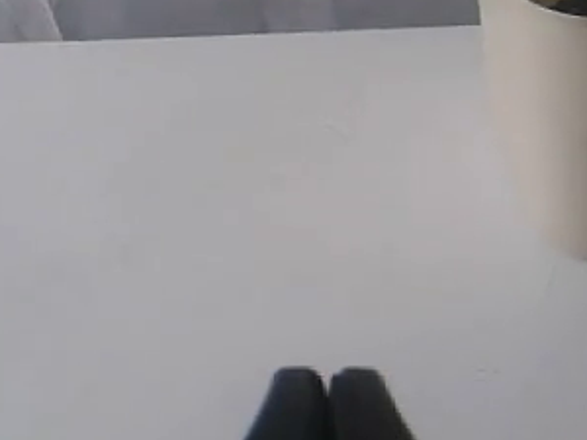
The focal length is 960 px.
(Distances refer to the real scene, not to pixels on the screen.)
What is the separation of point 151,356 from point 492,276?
0.580 feet

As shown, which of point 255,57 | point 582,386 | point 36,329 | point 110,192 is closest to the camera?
point 582,386

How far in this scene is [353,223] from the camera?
0.549 meters

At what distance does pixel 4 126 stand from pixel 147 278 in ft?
0.836

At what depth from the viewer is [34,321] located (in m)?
0.520

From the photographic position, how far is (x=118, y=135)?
2.256ft

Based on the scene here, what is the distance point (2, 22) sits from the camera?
91.7 cm

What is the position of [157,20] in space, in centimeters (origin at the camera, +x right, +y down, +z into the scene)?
(-12.5, -18.3, 87.9)

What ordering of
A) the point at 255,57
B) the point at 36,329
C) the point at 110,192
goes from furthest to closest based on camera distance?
the point at 255,57 → the point at 110,192 → the point at 36,329

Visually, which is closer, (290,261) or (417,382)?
(417,382)

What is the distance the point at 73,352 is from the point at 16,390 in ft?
0.106

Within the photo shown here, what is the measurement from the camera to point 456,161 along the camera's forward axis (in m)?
0.590

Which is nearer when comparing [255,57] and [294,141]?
[294,141]

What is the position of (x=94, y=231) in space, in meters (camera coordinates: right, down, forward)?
(-0.120, 0.007, 0.585)

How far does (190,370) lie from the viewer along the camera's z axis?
0.469 m

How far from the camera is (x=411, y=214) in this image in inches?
21.64

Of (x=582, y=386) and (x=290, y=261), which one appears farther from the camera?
(x=290, y=261)

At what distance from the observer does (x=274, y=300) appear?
1.654ft

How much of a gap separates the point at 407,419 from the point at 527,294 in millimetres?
100

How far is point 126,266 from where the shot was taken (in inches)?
21.62

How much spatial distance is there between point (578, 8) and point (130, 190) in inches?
11.63

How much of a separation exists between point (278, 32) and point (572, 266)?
0.449 m

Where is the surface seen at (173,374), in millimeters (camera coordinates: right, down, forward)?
(-58, 74, 470)
